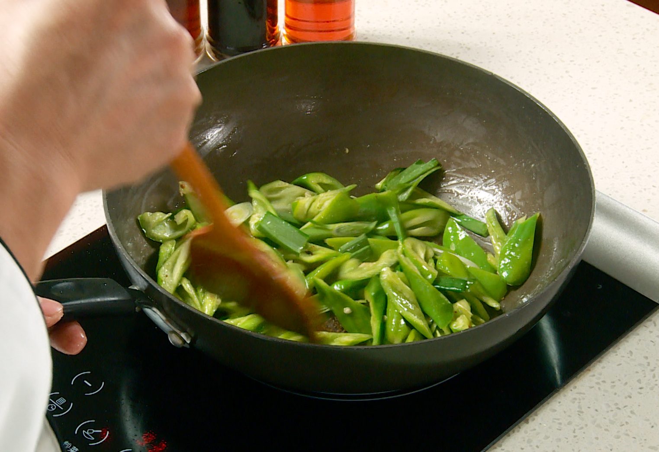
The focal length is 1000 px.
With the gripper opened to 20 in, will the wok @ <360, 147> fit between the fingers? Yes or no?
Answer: yes
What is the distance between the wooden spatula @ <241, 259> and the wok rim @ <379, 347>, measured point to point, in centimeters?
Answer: The vector from the wooden spatula @ <241, 259> to the wok rim @ <379, 347> has a length of 14.4 cm.
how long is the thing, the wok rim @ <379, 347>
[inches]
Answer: The physical length of the wok rim @ <379, 347> comes to roughly 11.2 in.
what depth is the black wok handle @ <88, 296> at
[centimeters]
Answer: The camera sees the black wok handle @ <88, 296> at a depth of 58.8 cm.
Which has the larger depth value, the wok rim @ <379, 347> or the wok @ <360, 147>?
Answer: Between the wok rim @ <379, 347> and the wok @ <360, 147>, the object deeper in the scene is the wok.
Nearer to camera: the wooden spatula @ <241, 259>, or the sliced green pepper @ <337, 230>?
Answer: Weighing the wooden spatula @ <241, 259> against the sliced green pepper @ <337, 230> for camera distance, the nearer is the wooden spatula.
